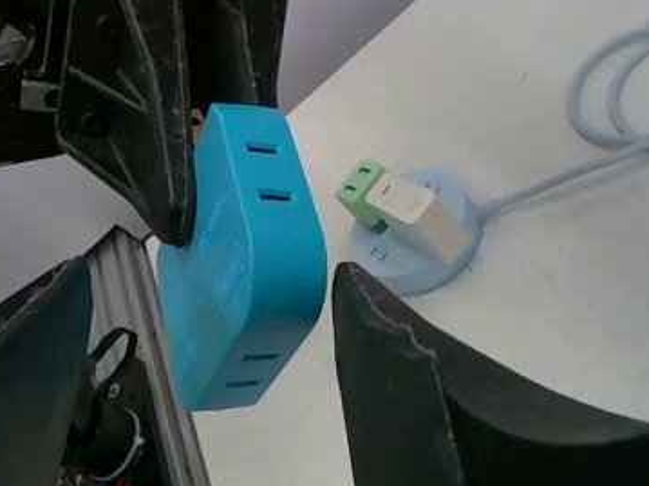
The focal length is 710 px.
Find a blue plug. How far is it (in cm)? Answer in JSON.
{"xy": [243, 291], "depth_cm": 13.8}
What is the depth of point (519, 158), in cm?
55.9
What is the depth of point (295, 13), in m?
0.807
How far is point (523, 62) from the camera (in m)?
0.618
